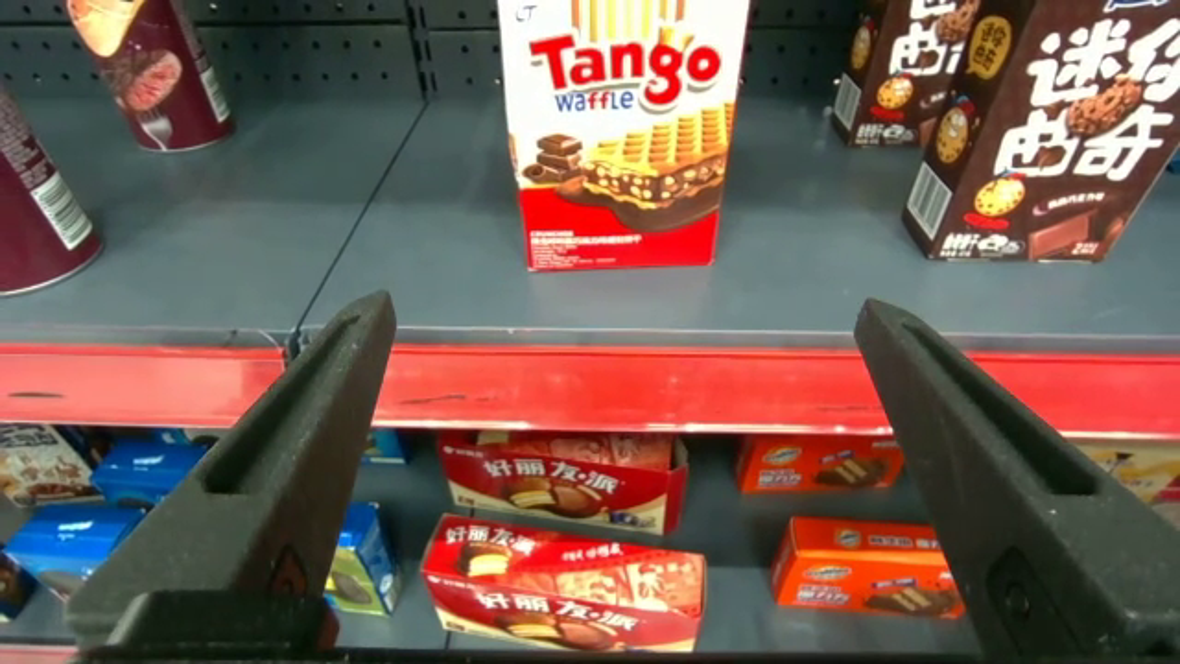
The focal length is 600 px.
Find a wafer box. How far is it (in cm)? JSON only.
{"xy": [627, 130], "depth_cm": 29.2}
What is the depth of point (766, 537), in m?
0.661
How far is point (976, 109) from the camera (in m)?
0.287
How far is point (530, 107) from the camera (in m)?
0.279
